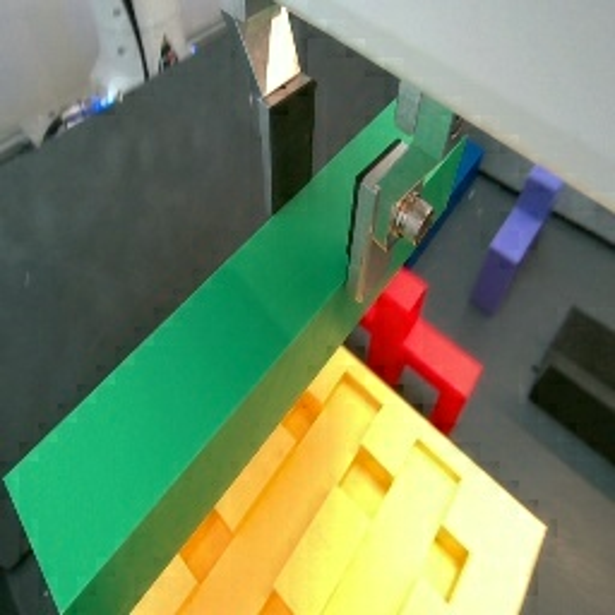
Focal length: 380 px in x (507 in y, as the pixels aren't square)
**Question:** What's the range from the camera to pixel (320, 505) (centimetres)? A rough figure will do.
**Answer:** Roughly 29 cm

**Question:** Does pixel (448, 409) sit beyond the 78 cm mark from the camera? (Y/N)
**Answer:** N

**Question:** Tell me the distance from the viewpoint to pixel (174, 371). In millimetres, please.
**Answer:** Roughly 133 mm

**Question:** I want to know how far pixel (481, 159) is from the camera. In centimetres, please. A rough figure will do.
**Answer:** Roughly 53 cm

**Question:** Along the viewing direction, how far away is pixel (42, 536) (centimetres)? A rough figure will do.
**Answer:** Roughly 11 cm

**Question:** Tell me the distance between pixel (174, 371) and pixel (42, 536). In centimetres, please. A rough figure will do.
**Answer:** Roughly 5 cm

